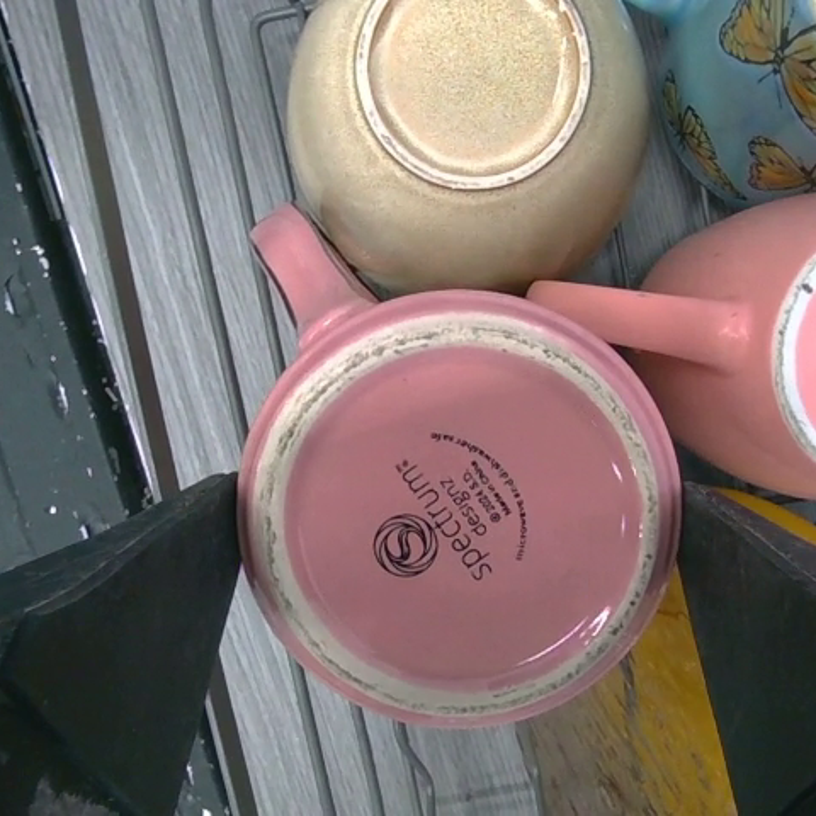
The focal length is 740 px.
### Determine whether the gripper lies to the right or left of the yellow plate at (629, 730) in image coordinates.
left

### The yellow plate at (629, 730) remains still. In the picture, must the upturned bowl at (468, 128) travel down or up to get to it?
down

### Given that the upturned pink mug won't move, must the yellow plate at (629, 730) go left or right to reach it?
left

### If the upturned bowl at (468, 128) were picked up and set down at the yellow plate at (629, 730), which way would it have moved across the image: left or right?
right

